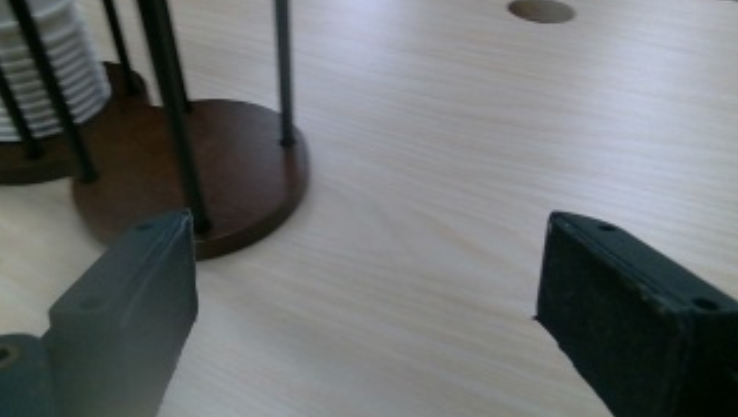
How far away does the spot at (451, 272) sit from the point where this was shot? 7.9 in
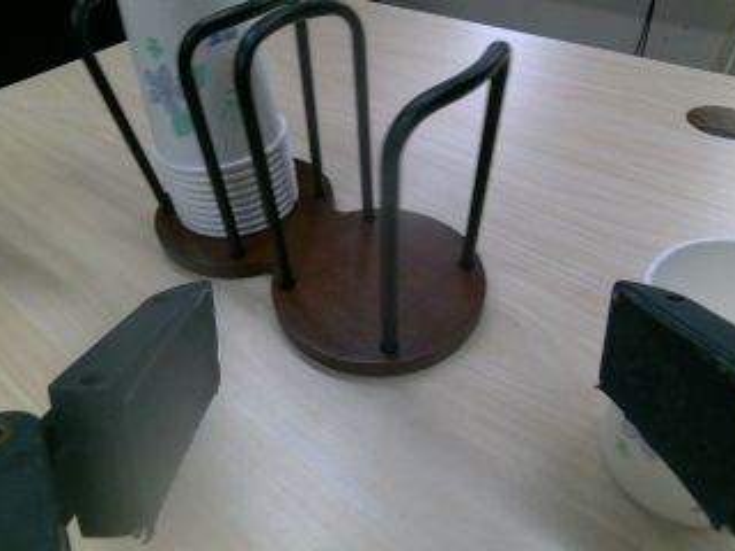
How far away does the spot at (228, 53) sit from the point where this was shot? 8.7 in
